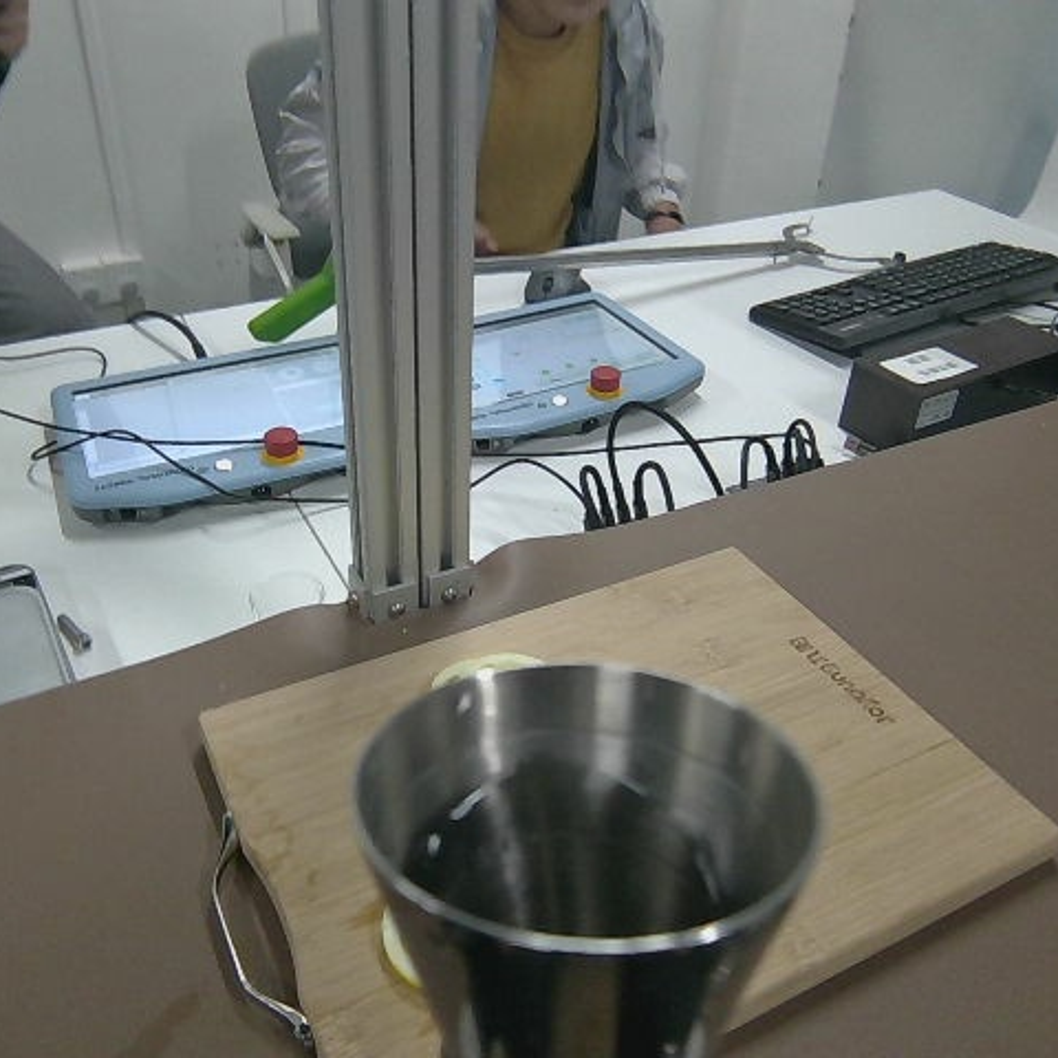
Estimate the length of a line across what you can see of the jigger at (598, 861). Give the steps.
Actual span ≈ 8.1 cm
Opposite edges: (369, 861), (812, 861)
Span in the image = 812 - 369 = 443 px
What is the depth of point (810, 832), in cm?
19.1
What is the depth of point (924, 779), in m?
0.48
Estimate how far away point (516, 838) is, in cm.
22.6
